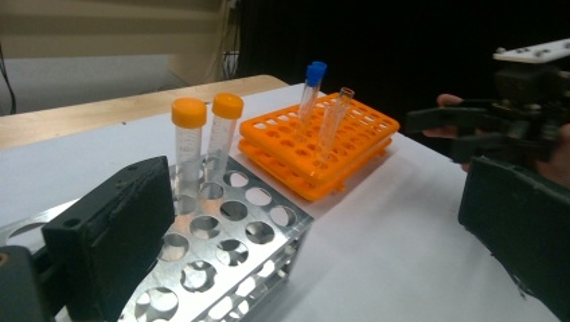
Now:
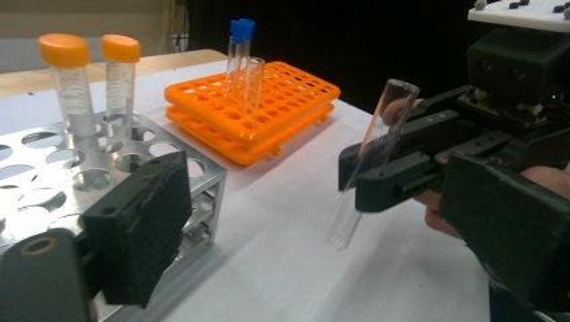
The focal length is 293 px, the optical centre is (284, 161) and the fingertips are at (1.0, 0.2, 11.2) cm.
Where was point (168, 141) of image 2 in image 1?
[259, 186]
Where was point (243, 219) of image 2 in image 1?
[313, 256]
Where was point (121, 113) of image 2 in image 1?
[216, 156]
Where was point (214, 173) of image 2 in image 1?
[303, 222]
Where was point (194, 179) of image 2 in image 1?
[285, 227]
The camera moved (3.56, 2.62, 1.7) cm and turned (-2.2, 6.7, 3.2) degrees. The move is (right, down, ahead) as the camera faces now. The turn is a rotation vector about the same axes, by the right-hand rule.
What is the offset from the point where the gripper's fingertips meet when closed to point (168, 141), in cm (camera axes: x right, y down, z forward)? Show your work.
In image 1: (259, 186)
Lens distortion: small
With the camera's turn undone = (259, 186) rotated by (2.2, -6.7, -3.2) degrees = (225, 177)
Shift in x = 225 - 168 = 57 px
Pixels from centre = 225 - 284 = -59 px
Depth = (focal length × move right - pixels from centre × move ahead) / shift = (293 × 3.56 - (-59) × 1.7) / 57 = (1043.08 - (-100.3)) / 57 = 1143.38 / 57 = 20.1 cm
Right of the camera = (x - centre x) × depth / focal length = (168 - 284) × 20.1 / 293 = -8.0 cm
Down from the camera = (y - centre y) × depth / focal length = (141 - 161) × 20.1 / 293 = -1.4 cm
Offset = (right, down, depth) - fingertips = (-8.0, -1.4, 20.1) - (1.0, 0.2, 11.2) = (-9.0, -1.6, 8.9) cm
Between the fingers? no
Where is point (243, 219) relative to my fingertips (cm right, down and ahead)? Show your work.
In image 1: (313, 256)
Lens distortion: small
With the camera's turn undone = (313, 256) rotated by (2.2, -6.7, -3.2) degrees = (283, 242)
Shift in x = 283 - 243 = 40 px
Pixels from centre = 283 - 284 = -1 px
Depth = (focal length × move right - pixels from centre × move ahead) / shift = (293 × 3.56 - (-1) × 1.7) / 40 = (1043.08 - (-1.7)) / 40 = 1044.78 / 40 = 26.1 cm
Right of the camera = (x - centre x) × depth / focal length = (243 - 284) × 26.1 / 293 = -3.7 cm
Down from the camera = (y - centre y) × depth / focal length = (219 - 161) × 26.1 / 293 = 5.2 cm
Offset = (right, down, depth) - fingertips = (-3.7, 5.2, 26.1) - (1.0, 0.2, 11.2) = (-4.7, 5.0, 14.9) cm
Between the fingers? no
